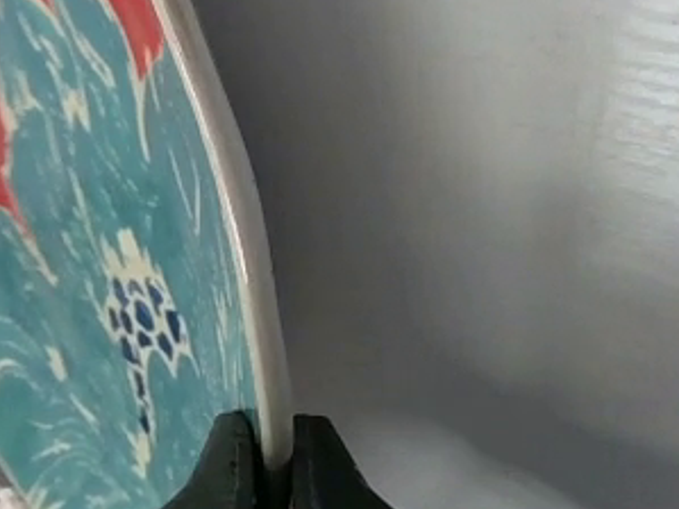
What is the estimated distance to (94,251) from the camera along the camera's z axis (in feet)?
0.643

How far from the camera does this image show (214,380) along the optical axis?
6.52 inches

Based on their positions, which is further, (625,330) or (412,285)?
(412,285)

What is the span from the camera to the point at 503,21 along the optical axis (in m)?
0.121

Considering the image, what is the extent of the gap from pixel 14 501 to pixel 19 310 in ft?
0.432

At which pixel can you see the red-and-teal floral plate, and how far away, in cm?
(1, 85), 20.2 cm

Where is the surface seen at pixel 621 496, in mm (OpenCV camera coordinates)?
(41, 36, 132)

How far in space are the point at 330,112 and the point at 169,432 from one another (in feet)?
0.269

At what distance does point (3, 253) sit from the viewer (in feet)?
0.745

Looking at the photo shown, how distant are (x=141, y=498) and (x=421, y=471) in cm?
7.7

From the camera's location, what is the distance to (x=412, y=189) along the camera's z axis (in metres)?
0.142

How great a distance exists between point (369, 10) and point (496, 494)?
0.265 feet

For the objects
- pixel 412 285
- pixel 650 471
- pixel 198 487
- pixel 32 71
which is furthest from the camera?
pixel 32 71

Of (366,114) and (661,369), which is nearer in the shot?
(661,369)

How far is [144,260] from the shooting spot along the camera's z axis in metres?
0.180

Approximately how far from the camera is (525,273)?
0.432 ft

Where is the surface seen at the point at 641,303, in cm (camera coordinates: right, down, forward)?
(4.0, 0.7, 12.0)

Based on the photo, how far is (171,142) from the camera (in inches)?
6.12
